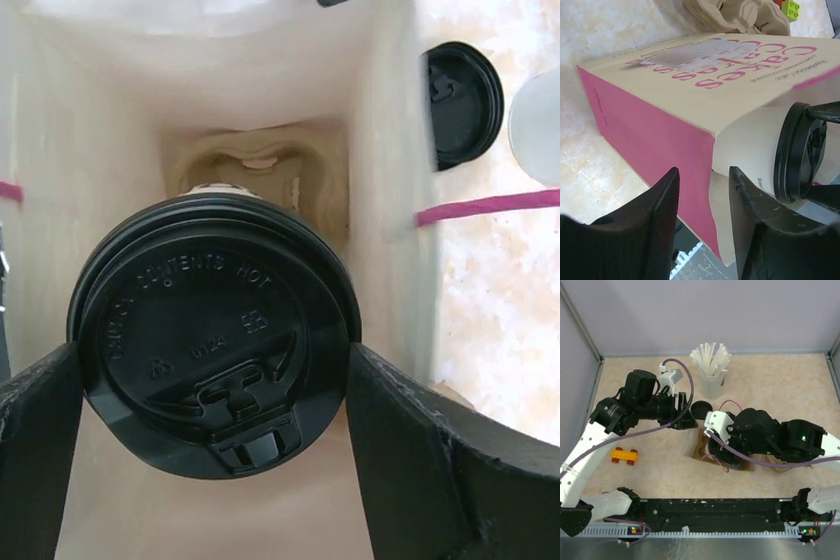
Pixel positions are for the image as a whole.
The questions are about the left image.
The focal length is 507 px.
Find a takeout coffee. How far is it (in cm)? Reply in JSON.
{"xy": [212, 333], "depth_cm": 14.2}
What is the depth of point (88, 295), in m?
0.138
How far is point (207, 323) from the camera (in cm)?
14.1
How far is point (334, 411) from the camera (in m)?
0.147
